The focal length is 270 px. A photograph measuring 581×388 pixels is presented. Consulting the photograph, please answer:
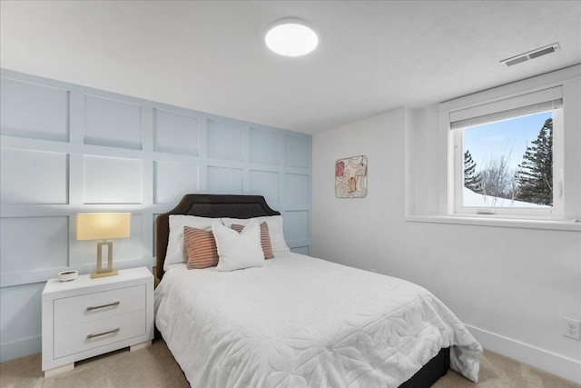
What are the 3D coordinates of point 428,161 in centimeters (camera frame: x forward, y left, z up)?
(294, -151, 36)

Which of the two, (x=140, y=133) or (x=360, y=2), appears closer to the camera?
(x=360, y=2)

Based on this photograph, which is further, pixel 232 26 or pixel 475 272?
pixel 475 272

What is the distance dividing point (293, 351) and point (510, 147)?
2.62 meters

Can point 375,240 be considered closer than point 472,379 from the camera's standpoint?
No

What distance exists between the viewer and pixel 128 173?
2615 millimetres

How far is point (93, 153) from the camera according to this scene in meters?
2.43

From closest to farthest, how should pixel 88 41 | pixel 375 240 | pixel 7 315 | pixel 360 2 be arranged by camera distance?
pixel 360 2, pixel 88 41, pixel 7 315, pixel 375 240

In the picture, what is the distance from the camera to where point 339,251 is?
3594 millimetres

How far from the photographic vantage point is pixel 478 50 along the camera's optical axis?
180cm

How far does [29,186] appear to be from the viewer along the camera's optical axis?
7.19 feet

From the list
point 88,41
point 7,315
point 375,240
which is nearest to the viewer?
point 88,41

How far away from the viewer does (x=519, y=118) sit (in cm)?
239

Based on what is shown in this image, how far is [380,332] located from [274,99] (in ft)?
7.27

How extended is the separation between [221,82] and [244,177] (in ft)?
4.40

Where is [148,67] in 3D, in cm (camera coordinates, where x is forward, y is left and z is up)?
(206, 109, 97)

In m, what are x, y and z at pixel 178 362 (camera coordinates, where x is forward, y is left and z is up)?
(1.75, 0.73, -1.10)

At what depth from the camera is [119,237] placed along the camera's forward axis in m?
2.29

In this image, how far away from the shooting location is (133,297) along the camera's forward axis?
2199mm

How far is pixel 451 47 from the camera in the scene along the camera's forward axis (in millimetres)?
1779

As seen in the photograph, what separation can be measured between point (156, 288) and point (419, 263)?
8.43ft

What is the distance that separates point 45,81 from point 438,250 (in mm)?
3824

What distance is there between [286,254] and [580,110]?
2.74 m
